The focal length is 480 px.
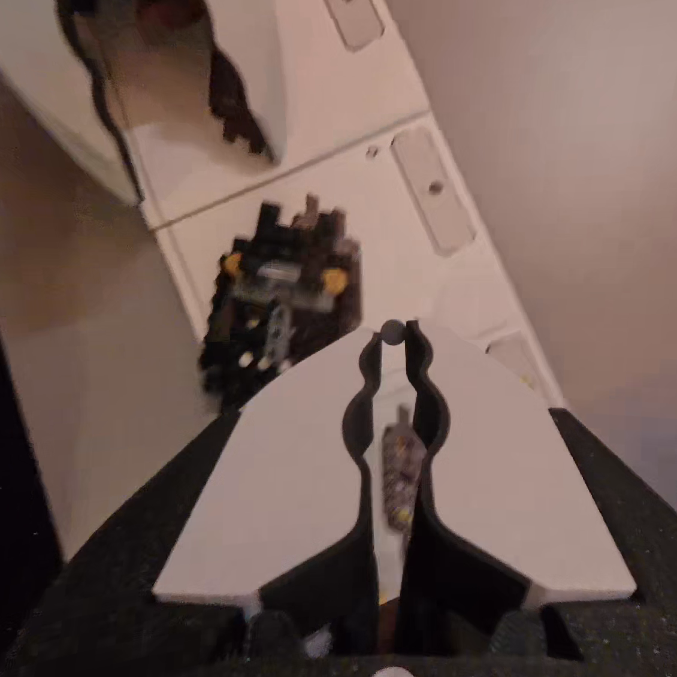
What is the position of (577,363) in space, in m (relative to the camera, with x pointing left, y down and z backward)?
(-0.098, 0.011, -0.182)

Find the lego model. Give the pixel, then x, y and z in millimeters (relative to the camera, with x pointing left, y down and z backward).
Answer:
[284,289], at (18, -18, -200)

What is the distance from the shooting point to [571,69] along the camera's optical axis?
0.20 metres

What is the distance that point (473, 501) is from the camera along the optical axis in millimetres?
72

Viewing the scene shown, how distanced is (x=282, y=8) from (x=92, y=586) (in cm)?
23.5

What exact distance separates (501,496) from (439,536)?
12mm

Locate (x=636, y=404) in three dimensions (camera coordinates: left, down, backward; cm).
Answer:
(-12.1, 2.7, -17.6)

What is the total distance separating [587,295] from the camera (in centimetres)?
18.5

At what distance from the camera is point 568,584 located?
0.192 feet

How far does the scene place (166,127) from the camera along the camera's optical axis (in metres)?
0.23

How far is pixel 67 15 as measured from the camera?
17.5 centimetres

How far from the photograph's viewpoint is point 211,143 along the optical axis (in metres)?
0.22

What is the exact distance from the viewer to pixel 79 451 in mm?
217
